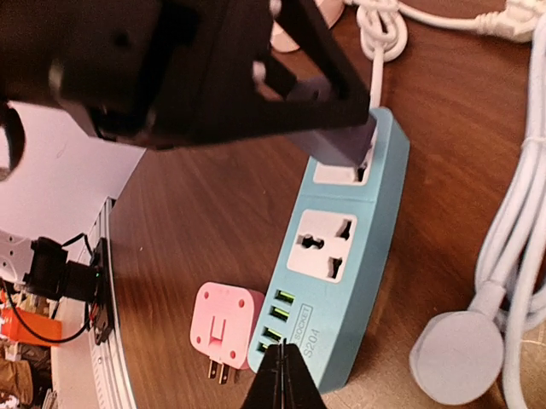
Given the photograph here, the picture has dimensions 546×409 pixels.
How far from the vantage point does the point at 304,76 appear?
254 millimetres

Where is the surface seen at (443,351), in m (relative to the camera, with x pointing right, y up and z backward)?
(0.059, -0.053, -0.082)

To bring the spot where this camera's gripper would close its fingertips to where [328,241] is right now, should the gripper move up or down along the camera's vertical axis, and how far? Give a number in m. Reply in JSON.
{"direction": "up", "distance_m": 0.035}

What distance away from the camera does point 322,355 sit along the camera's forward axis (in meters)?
0.119

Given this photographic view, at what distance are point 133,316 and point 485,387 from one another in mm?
358

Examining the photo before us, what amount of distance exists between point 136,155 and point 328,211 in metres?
0.516

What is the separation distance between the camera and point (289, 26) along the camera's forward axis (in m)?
0.085

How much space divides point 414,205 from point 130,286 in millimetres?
353

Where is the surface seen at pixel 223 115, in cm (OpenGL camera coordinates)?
(-1.2, 1.9, -6.1)

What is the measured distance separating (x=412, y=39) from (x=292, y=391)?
0.237 m

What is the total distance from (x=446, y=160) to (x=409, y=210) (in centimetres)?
3.6

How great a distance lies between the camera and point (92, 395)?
333mm

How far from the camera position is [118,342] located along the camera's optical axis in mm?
320

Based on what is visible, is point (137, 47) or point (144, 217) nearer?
point (137, 47)

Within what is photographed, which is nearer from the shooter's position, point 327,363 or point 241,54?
point 241,54

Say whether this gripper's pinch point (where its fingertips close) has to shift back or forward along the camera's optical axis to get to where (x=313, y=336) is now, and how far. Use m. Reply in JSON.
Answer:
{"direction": "forward", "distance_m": 0.034}

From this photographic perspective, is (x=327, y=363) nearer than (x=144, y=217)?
Yes

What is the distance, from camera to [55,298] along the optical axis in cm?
33.0

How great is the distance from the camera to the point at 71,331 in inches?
19.47

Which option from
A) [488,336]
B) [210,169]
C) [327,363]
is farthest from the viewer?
[210,169]

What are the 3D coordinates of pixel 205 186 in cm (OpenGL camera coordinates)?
(-7.5, 1.7, -29.5)

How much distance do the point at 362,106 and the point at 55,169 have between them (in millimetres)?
601

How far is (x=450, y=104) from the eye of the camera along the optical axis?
0.493 feet

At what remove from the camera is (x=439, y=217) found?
0.136 m

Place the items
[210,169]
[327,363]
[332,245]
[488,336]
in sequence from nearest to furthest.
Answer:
[488,336] < [327,363] < [332,245] < [210,169]

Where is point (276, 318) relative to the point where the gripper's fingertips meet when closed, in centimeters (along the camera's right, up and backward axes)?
(-0.2, -0.6, -5.2)

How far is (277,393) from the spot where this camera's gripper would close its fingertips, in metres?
0.029
